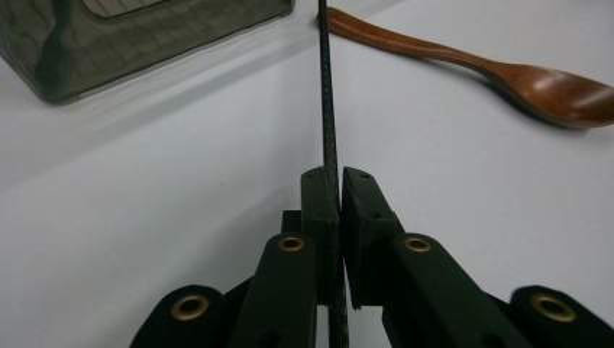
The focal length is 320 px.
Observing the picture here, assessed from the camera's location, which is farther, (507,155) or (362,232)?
(507,155)

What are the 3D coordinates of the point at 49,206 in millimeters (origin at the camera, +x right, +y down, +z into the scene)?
(-105, 13, 127)

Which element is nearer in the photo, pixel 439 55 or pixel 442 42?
pixel 439 55

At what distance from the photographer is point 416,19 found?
0.711ft

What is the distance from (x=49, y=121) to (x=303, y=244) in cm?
14.7

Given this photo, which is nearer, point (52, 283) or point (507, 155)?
point (52, 283)

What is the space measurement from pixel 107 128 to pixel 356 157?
0.393ft

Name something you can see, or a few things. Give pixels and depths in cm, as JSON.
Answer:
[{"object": "chopstick", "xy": [327, 109], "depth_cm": 12.8}]

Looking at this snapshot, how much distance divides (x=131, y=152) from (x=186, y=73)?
0.177 ft

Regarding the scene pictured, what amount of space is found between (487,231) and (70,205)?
182 millimetres

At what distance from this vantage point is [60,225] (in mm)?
124

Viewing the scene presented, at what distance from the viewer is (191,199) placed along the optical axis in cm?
13.6

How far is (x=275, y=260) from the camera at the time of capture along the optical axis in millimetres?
65

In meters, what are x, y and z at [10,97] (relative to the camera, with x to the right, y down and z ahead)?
(-0.141, -0.036, 0.149)

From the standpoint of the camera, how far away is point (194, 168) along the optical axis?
0.142m

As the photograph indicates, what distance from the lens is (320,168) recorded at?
10.2 cm

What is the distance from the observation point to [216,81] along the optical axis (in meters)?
0.168

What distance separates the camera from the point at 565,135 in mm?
180
